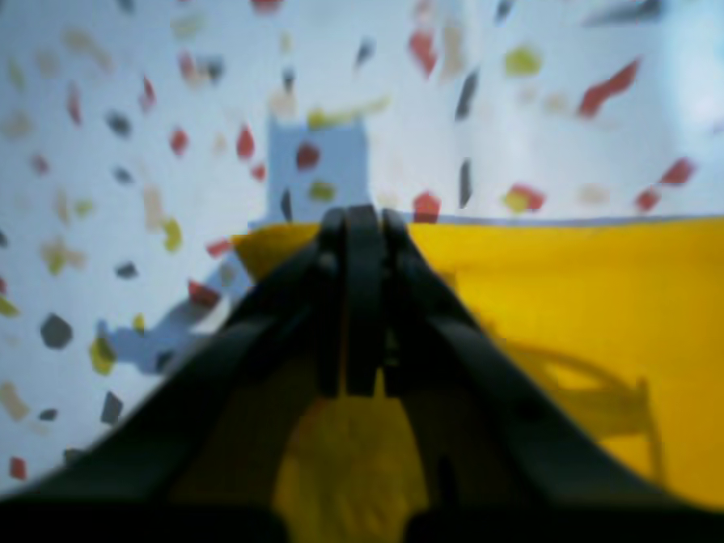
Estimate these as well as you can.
The real-world distance between the point at (192, 101) and the T-shirt at pixel (643, 340) is approximately 18.0 cm.
The camera is separated from the point at (683, 395) by 13.7 cm.
Looking through the camera, the T-shirt at pixel (643, 340) is about 13.9 cm away.
distance from the point at (686, 214) to the point at (497, 133) is roughly 6.4 cm
The distance between the lens and the point at (192, 101) is 16.8 cm.
The point at (63, 6) appears at a camera distance of 17.8 cm.
